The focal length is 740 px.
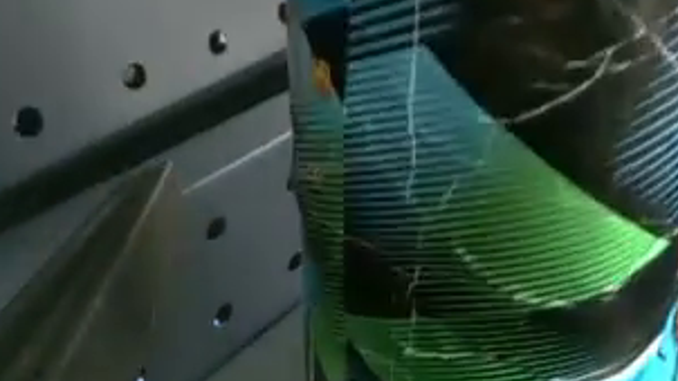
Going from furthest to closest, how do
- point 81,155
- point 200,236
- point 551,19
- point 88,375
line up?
point 200,236, point 81,155, point 88,375, point 551,19

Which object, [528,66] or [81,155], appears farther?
[81,155]

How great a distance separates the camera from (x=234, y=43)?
0.169 metres

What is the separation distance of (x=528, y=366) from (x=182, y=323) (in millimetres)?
105

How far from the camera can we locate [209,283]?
6.98 inches

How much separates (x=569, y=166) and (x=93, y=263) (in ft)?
0.211

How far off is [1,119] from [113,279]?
0.049 m

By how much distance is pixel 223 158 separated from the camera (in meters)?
0.173

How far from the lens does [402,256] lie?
0.277 ft

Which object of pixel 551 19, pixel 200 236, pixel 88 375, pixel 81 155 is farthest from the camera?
pixel 200 236

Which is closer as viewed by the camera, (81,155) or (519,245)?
(519,245)

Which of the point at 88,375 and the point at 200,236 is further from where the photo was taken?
the point at 200,236

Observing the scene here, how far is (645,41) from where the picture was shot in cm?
6.9

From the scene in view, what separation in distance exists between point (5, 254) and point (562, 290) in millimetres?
104

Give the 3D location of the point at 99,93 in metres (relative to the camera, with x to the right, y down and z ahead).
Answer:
(-0.045, -0.018, 0.147)

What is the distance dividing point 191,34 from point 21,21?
0.036m

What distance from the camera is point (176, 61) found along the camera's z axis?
15.9cm

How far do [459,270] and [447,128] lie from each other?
17 millimetres

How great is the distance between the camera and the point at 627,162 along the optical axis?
75mm

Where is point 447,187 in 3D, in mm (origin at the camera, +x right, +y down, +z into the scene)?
(12, 0, 78)

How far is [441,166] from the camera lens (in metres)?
0.077

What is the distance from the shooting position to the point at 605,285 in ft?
0.269

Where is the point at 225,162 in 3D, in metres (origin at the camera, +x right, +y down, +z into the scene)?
(-0.025, -0.006, 0.174)
